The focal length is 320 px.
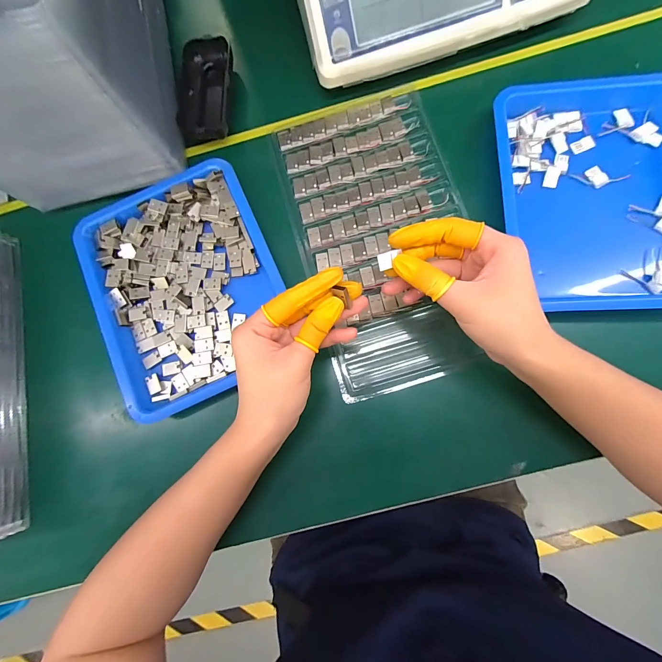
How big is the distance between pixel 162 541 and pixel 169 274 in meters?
0.23

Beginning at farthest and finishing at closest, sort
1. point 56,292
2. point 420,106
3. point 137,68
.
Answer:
point 56,292
point 420,106
point 137,68

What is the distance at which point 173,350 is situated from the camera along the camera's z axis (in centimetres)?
31.1

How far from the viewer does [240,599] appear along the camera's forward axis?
3.304 ft

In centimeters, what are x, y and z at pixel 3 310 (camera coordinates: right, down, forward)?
(-33.1, -2.1, 32.6)

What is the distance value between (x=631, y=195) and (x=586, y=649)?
1.191 feet

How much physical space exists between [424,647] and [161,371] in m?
0.30

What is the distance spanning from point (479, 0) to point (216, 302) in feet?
1.24

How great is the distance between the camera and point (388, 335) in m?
0.31

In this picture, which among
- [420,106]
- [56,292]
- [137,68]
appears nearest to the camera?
[137,68]

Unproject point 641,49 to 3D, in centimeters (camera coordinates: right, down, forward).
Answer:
(38.5, -34.8, 40.0)

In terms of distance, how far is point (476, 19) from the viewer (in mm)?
308

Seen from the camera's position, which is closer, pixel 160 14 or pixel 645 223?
pixel 645 223

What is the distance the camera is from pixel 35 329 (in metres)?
0.35

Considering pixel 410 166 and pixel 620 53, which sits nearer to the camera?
pixel 410 166

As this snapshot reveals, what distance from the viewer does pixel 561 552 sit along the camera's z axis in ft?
3.14

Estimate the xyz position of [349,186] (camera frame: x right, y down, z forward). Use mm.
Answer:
(18, -144, 323)

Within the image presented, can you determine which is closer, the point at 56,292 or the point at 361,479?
the point at 361,479

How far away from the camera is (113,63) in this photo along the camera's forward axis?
0.810 ft

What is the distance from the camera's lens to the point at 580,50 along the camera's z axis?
38.0cm

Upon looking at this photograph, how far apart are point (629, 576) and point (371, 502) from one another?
107.1cm

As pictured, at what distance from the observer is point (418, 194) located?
1.039ft

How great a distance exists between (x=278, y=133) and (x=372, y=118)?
99 mm
